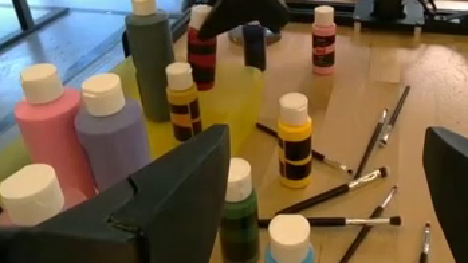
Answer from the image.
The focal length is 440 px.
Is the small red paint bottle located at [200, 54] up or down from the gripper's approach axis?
down
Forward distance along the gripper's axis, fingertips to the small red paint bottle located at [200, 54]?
approximately 38.8 cm
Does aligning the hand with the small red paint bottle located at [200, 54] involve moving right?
no
